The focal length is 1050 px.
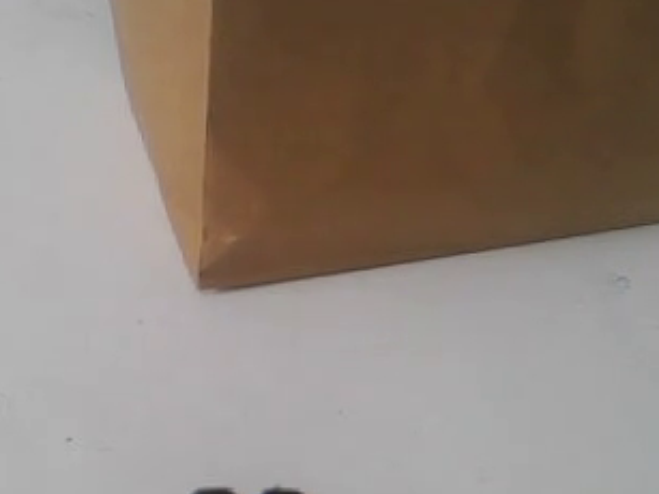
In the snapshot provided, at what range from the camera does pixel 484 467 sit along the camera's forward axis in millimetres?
304

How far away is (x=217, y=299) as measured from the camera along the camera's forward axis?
34.8cm

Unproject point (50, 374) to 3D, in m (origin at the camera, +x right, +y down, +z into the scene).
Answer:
(-0.085, 0.039, 0.314)

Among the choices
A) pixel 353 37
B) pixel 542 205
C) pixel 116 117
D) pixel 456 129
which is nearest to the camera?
pixel 353 37

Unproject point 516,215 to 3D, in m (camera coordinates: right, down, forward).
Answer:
(0.064, -0.010, 0.371)

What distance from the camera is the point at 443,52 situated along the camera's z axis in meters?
0.31

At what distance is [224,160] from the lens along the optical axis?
0.31 metres

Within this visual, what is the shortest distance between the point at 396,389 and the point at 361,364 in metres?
0.01

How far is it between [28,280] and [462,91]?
0.501 feet

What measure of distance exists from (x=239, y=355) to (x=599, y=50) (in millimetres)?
144

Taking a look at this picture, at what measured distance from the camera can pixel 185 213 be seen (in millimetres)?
346

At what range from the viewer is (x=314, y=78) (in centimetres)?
30.4

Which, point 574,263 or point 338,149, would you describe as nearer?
point 338,149

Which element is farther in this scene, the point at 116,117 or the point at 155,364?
the point at 116,117

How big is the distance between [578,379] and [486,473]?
5.3 cm

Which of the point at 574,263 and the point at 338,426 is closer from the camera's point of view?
the point at 338,426

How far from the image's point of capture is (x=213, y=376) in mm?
320

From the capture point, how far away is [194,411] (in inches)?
12.14

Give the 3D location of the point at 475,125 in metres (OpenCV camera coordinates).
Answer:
(0.045, -0.038, 0.336)

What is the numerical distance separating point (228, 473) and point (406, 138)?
0.380 feet

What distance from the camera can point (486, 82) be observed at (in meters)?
0.33

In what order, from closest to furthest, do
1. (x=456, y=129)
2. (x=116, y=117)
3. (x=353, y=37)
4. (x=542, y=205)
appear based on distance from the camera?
(x=353, y=37) < (x=456, y=129) < (x=542, y=205) < (x=116, y=117)

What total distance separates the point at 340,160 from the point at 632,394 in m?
0.12
